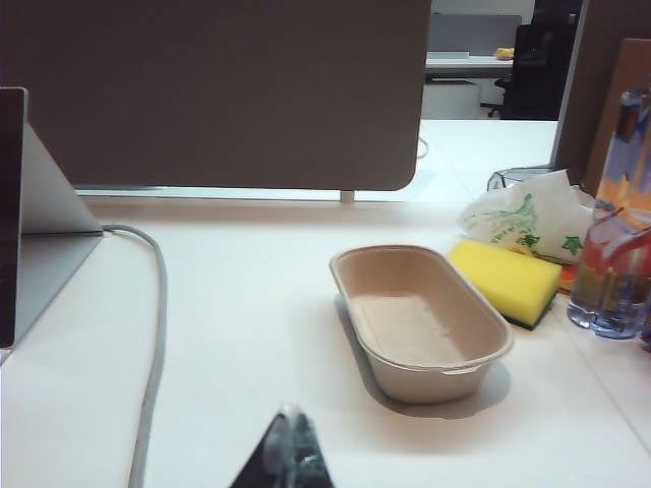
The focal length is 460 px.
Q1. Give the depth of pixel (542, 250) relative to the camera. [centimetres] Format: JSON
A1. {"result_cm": 47}

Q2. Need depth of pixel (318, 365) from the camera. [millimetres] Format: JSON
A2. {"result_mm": 366}

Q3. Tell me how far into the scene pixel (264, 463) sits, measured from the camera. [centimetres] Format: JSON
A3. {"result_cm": 9}

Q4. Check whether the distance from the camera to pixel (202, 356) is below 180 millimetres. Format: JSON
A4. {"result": false}

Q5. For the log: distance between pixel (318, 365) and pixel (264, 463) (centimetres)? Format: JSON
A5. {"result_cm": 28}

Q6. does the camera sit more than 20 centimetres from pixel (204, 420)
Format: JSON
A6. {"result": true}

